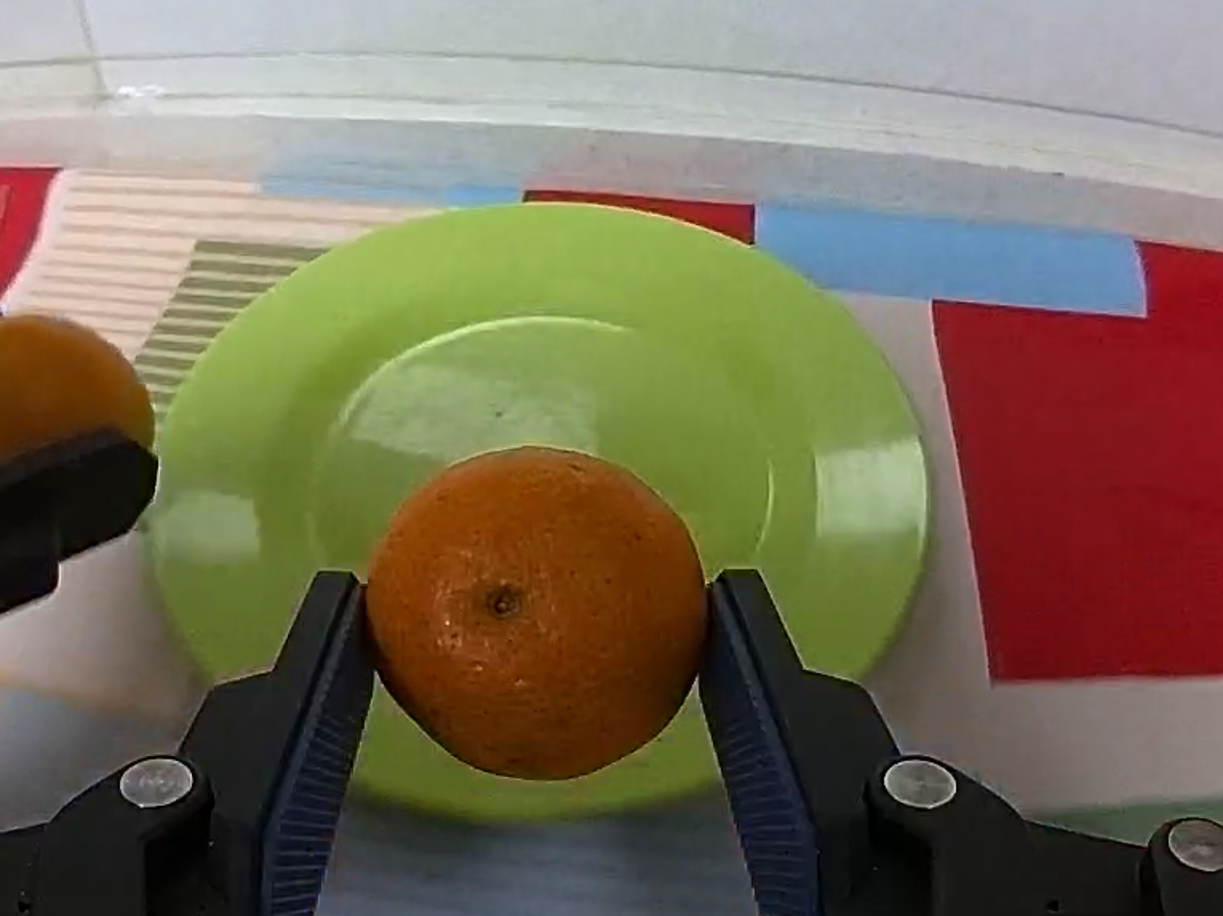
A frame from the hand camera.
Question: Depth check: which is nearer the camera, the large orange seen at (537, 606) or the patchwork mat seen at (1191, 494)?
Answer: the large orange

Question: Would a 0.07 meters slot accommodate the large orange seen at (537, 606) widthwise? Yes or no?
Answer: yes

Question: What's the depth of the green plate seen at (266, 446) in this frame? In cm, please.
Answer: approx. 28.0 centimeters

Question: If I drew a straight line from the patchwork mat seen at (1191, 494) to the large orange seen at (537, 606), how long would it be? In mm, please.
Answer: approx. 269 millimeters

